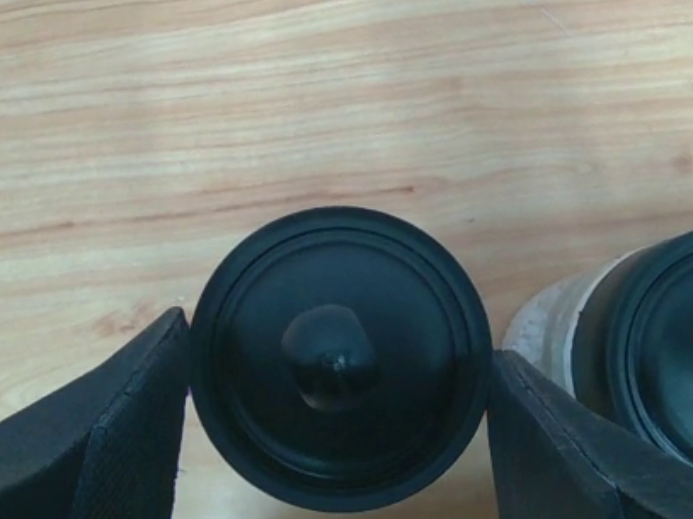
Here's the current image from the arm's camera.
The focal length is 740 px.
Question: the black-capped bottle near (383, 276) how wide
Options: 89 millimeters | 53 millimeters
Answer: 53 millimeters

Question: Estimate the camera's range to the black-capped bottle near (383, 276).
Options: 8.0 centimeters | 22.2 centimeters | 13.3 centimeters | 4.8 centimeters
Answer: 13.3 centimeters

